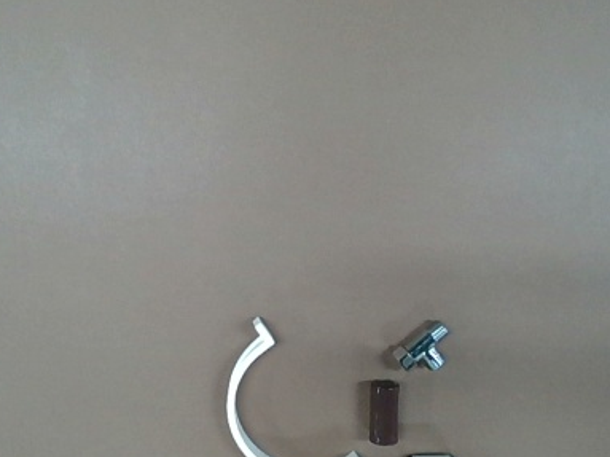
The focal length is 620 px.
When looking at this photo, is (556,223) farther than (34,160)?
Yes

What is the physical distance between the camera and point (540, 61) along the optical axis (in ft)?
2.045

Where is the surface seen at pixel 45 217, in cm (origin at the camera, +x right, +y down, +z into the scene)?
(-25.2, -1.1, 59.4)

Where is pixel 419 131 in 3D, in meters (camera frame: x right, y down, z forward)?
(0.112, -0.094, 0.618)

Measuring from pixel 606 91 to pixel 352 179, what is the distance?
0.874ft

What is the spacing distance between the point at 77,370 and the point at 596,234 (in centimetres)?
54.5

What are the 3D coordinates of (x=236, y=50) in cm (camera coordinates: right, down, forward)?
(-6.5, -16.9, 60.0)

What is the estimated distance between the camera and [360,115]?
0.612 meters

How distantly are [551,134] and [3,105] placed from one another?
0.533 m

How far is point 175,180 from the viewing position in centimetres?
60.2

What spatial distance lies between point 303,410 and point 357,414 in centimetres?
5.7

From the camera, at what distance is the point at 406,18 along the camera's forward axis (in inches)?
24.05

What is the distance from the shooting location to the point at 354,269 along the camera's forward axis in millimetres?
620

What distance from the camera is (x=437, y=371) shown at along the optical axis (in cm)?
63.3

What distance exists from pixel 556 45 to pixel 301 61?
250 millimetres

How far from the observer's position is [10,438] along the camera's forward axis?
60.3cm

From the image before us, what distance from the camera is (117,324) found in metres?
0.605

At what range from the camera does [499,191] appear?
0.627 m

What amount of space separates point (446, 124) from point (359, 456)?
1.142 ft
